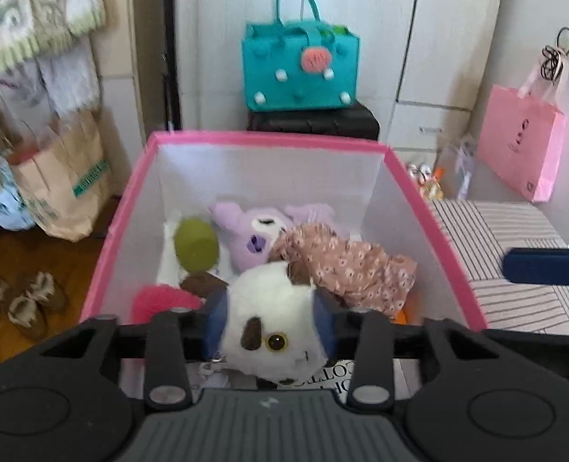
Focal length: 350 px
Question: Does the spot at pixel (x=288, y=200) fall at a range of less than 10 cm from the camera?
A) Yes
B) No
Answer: B)

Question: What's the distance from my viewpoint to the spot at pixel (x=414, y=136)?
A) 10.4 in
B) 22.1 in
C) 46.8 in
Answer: C)

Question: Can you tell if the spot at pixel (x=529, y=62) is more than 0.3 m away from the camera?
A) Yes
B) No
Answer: A)

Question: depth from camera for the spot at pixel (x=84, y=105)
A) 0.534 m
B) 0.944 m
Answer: B)

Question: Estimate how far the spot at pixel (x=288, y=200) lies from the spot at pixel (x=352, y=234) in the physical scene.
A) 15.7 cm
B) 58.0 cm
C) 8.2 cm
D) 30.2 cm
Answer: C)

